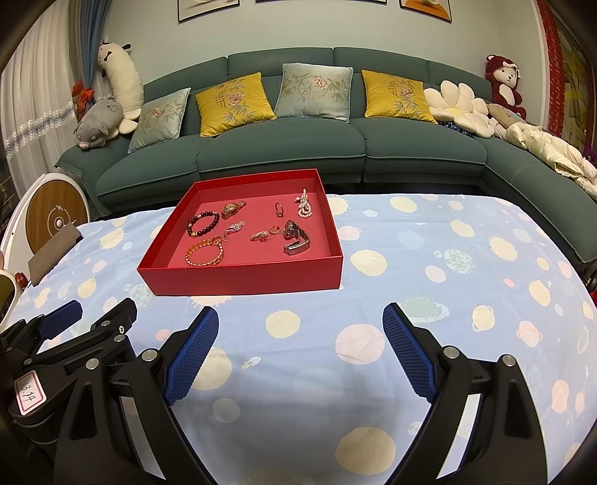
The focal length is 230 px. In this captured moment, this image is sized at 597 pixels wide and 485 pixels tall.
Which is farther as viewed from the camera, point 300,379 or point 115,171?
point 115,171

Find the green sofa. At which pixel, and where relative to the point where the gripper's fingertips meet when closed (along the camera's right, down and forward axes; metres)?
(280, 153), offset (-0.072, -0.384, 0.722)

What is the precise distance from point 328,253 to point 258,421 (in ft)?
0.712

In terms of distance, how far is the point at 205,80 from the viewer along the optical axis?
46.39 inches

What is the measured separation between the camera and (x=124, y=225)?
0.401 meters

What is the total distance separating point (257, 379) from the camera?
6.94 inches

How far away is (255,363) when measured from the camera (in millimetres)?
190

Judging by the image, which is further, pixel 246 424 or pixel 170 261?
pixel 170 261

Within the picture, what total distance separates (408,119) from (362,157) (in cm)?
49.9

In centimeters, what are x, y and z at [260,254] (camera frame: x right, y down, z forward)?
(-5.1, 1.8, 30.8)

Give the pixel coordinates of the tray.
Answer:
[243,278]

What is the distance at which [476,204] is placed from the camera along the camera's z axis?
14.92 inches

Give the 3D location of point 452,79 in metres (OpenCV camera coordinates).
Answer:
(1.154, -1.224, 1.103)

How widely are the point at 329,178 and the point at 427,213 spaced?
2.099 feet

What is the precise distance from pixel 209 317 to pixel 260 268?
0.131 m

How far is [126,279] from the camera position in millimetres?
281

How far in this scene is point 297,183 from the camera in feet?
1.378

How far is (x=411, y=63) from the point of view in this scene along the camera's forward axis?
3.604 ft

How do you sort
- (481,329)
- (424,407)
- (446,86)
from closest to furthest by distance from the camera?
(424,407) → (481,329) → (446,86)
